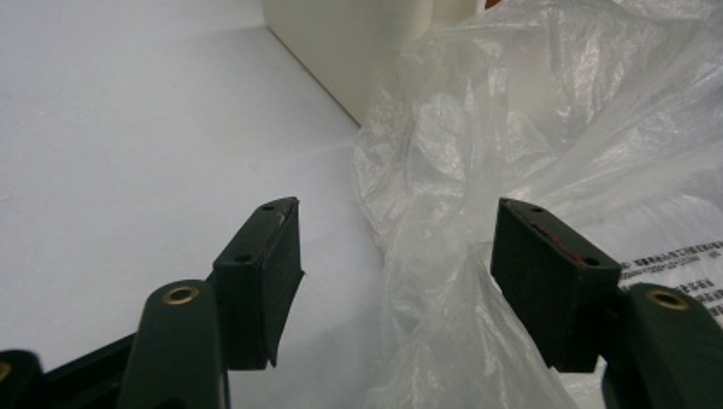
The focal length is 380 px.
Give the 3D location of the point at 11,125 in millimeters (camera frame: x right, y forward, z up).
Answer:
(-159, 169, 36)

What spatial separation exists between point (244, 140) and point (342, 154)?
48mm

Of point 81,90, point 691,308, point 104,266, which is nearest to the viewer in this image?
point 691,308

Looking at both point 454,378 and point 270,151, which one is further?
point 270,151

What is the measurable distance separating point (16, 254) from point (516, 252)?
159 mm

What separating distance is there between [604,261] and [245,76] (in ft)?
0.678

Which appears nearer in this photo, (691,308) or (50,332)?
(691,308)

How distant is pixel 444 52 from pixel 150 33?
20.5 centimetres

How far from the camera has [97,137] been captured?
170 mm

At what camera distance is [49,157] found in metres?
0.158

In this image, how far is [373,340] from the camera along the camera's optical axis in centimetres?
12.1

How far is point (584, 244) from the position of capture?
74 mm

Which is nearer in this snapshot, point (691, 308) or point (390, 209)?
point (691, 308)

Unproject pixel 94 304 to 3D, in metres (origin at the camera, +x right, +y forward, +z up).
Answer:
(-0.085, 0.118, -0.032)

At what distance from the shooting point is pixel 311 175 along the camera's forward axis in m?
0.170

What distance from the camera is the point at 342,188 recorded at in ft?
0.545

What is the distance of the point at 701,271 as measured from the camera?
0.148 m

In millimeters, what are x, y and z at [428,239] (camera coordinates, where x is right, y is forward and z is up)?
(25, 137, -13)

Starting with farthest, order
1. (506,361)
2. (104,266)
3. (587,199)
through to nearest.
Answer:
(587,199), (104,266), (506,361)

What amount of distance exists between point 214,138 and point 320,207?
6.6 centimetres

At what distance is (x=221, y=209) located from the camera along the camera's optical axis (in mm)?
150

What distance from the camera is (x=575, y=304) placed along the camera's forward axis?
0.222 feet
